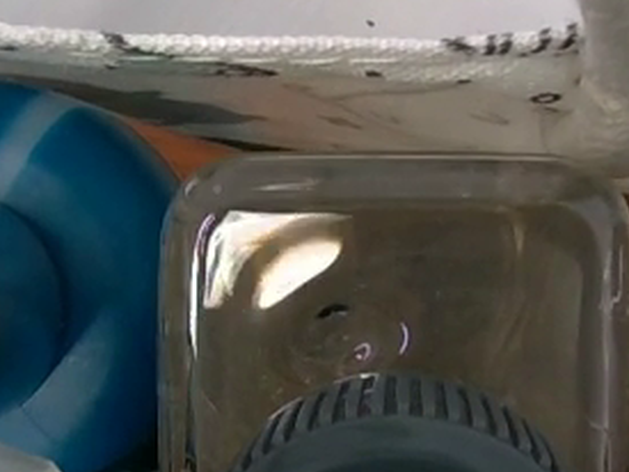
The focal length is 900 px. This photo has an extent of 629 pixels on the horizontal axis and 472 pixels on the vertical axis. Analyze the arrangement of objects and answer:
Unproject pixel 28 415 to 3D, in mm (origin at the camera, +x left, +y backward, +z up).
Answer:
(31, -103, -20)

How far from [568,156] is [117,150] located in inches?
2.11

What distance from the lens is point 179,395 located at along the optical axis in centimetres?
10.2

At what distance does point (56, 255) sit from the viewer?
106mm

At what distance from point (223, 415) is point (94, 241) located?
25 mm

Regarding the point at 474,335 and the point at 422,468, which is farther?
the point at 474,335

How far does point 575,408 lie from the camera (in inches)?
3.77

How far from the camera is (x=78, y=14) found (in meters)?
0.250

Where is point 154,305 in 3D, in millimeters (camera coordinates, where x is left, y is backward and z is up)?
(19, -109, -8)

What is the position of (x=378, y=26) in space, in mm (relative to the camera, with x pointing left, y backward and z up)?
(-17, -240, 56)

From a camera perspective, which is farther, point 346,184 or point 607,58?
point 346,184

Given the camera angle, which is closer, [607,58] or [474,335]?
[607,58]

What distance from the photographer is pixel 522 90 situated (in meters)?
0.091

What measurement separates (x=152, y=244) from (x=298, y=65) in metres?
0.030

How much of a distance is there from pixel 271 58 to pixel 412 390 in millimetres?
36

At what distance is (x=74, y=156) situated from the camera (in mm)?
108

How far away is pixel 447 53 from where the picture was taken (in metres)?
0.087

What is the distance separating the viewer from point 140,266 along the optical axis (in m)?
0.108

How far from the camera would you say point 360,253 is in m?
0.097
